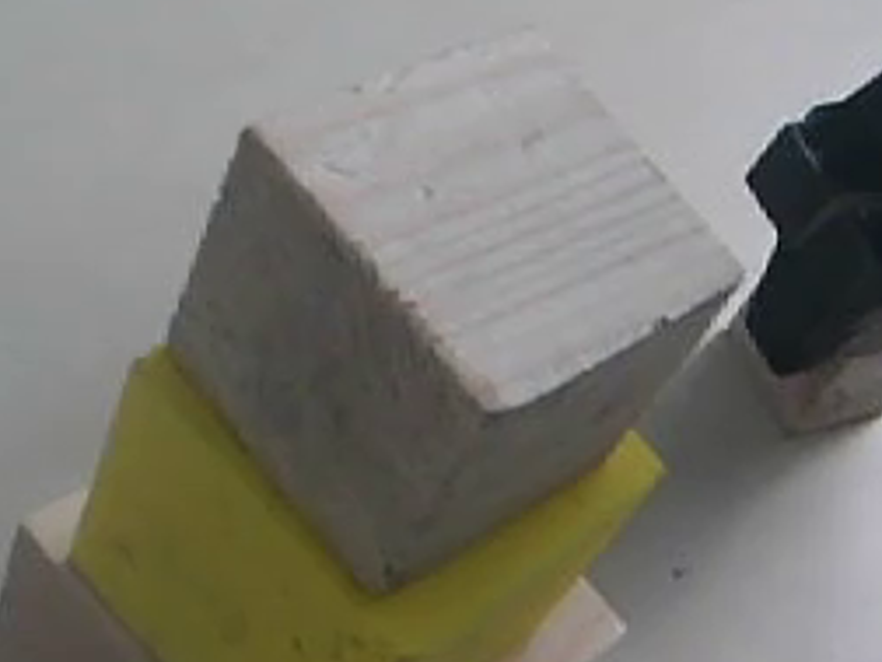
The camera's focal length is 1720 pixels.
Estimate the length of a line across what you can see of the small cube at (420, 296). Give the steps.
Real span ≈ 6.8 cm
Edge pixels: (249, 449), (616, 123)
Span in the image = sqrt((616 - 249)^2 + (449 - 123)^2) = 491 px
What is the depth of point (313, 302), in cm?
21.9
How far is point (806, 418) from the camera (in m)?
0.474
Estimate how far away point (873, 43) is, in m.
0.587
